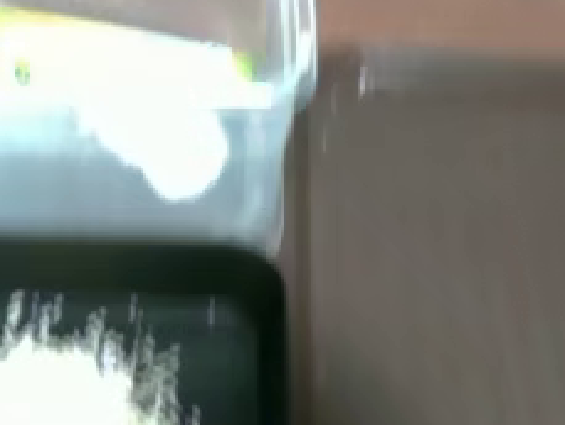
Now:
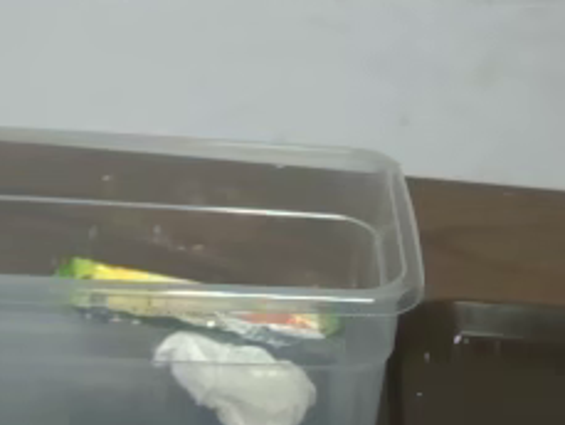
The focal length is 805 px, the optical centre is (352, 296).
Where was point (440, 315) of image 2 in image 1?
[347, 60]
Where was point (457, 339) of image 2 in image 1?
[362, 91]
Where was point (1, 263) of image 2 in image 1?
out of view
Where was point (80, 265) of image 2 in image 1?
out of view
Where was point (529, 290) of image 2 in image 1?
[436, 26]
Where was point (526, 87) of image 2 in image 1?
out of view
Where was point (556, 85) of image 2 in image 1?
out of view
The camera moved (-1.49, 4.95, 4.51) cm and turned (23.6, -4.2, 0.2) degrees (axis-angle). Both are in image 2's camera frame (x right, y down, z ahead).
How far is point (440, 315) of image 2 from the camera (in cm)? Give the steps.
Match in image 1: (347, 60)
Lens distortion: small
With the camera's turn undone = (347, 60) rotated by (-23.6, 4.2, -0.2) degrees = (406, 398)
Shift in y = 398 − 315 = 83 px
Pixels from centre = 398 − 296 = 102 px
Depth = (focal length × move down − pixels from centre × move ahead) ÷ shift = (805 × 4.95 − 102 × 4.51) ÷ 83 = (3984.75 − 460.02) ÷ 83 = 3524.73 ÷ 83 = 42.5 cm
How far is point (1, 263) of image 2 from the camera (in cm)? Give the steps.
Match in image 1: out of view, so can't triangulate
Depth ≈ 40.6 cm
